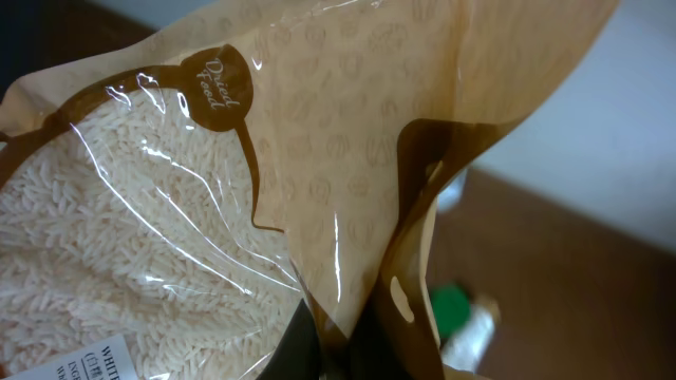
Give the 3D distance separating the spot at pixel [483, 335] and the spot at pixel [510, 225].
about 0.269m
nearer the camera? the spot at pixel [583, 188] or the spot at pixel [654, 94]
the spot at pixel [654, 94]
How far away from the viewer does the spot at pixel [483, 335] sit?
about 0.551m
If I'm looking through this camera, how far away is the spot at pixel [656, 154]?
about 0.591m
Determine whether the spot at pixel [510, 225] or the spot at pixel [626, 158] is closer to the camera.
the spot at pixel [626, 158]
